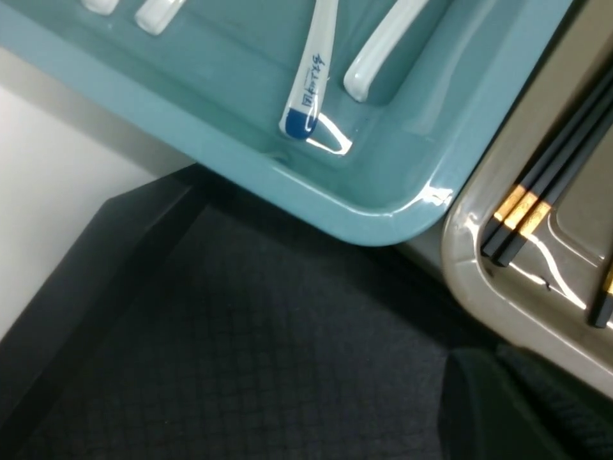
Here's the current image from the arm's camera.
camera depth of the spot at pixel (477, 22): 257 millimeters
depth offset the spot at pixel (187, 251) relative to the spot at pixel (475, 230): 79 millimeters
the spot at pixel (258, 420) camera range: 306 millimeters
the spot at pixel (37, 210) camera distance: 304 millimeters
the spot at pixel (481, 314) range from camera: 232 millimeters
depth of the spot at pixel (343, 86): 306 millimeters
